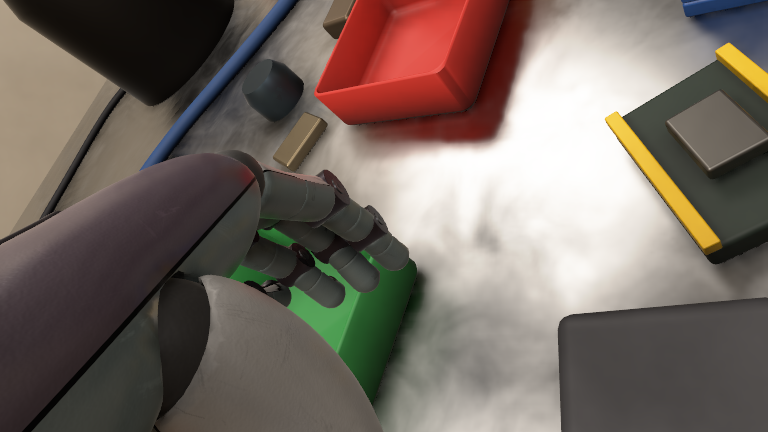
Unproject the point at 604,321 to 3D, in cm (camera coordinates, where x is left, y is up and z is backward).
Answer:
(-9.7, -4.7, -22.5)

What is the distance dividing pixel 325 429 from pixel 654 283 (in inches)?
9.12

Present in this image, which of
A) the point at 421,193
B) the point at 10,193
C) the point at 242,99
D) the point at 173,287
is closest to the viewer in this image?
the point at 173,287

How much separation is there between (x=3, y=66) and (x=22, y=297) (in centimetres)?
206.3

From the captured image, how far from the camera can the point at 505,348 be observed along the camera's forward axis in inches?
11.63

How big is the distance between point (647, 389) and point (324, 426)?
0.167m

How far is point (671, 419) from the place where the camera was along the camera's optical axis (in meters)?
0.193

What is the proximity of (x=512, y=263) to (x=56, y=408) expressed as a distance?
0.287 meters

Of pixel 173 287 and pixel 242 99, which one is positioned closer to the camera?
pixel 173 287

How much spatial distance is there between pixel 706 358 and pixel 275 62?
513 mm

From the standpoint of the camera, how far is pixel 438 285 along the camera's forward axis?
34.5 centimetres

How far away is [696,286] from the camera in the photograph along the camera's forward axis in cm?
25.1

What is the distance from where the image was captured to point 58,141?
5.866 ft

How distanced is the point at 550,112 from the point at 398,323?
0.181m

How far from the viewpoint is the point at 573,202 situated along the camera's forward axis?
1.028ft

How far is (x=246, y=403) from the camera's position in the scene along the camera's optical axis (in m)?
0.079

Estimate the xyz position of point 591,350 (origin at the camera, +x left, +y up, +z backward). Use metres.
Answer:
(-0.090, -0.059, -0.222)

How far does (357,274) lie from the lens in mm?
221

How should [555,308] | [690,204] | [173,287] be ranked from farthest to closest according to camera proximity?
[555,308] → [690,204] → [173,287]

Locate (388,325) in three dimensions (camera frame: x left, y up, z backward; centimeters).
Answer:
(-0.3, -7.2, -33.6)

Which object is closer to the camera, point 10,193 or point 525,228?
point 525,228

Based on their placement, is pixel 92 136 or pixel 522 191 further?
pixel 92 136

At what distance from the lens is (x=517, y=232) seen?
32.7cm
